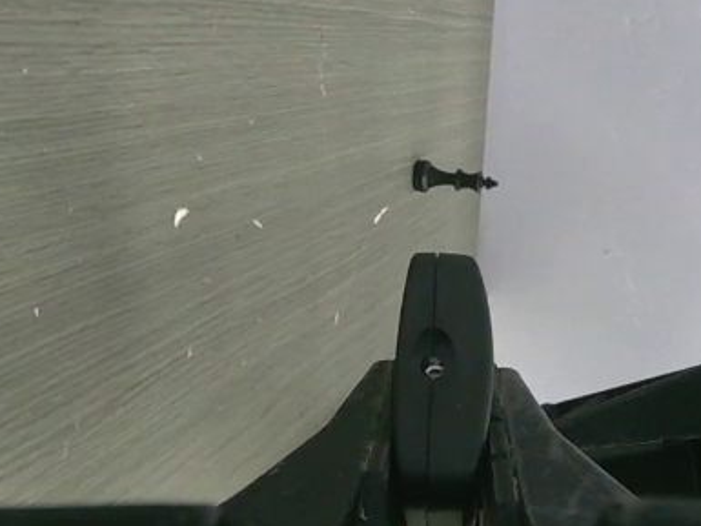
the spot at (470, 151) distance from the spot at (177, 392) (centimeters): 47.0
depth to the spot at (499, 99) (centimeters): 80.4
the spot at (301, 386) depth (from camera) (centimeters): 47.3
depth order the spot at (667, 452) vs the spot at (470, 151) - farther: spot at (470, 151)
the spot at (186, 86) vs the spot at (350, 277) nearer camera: spot at (186, 86)
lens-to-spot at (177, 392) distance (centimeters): 36.0
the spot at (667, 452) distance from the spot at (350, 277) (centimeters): 31.3
